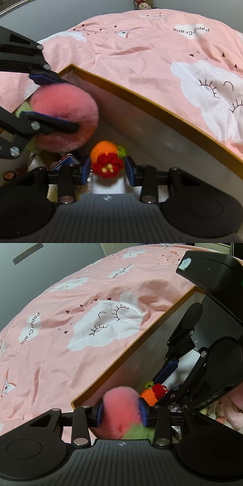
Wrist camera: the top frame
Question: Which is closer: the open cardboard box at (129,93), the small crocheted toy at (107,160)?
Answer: The open cardboard box.

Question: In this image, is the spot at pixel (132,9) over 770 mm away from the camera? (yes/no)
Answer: Yes.

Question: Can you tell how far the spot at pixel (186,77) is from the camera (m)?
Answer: 0.24 m.

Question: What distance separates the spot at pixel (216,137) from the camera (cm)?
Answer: 19 cm.

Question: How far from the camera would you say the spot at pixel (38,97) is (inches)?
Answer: 5 in.

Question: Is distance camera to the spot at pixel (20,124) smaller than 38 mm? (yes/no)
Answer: No.

